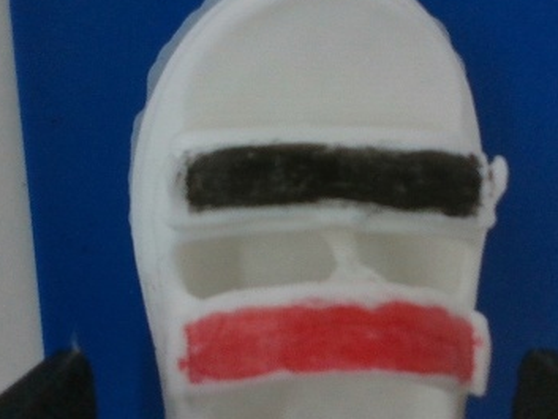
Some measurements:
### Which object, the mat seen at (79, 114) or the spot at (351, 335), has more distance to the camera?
The mat seen at (79, 114)

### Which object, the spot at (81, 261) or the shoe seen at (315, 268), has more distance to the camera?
The spot at (81, 261)

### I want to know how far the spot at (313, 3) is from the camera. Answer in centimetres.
10.9 cm

